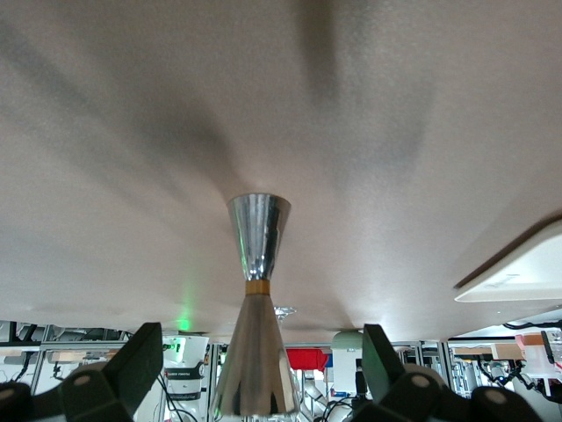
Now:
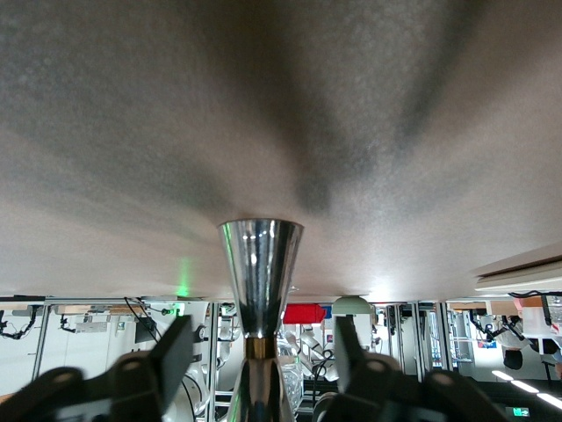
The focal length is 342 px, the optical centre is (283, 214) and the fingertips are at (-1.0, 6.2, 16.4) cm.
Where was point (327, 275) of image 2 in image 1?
[320, 284]
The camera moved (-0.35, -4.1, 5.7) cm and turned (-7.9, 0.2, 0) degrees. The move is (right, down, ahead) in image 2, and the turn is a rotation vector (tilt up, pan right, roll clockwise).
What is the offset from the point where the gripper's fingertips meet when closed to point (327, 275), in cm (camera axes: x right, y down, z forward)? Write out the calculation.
Same point in image 1: (320, 284)
Lens distortion: small
With the camera's turn undone = (320, 284) rotated by (7.9, -0.2, 0) degrees = (318, 236)
Shift in y = 236 − 275 = -39 px
Pixels from centre = 236 − 214 = 22 px
Depth = (focal length × move down − pixels from centre × move ahead) / shift = (342 × (-4.1) − 22 × 5.7) / (-39) = (-1402.2 − 125.4) / (-39) = -1527.6 / (-39) = 39.2 cm
Right of the camera = (x − centre x) × depth / focal length = (327 − 283) × 39.2 / 342 = 5.0 cm
Down from the camera = (y − centre y) × depth / focal length = (275 − 214) × 39.2 / 342 = 7.0 cm
From the fingertips = (right, down, depth) − fingertips = (5.0, 7.0, 39.2) − (-1.0, 6.2, 16.4) = (6.0, 0.8, 22.8) cm
Is that point where the fingertips would close? no
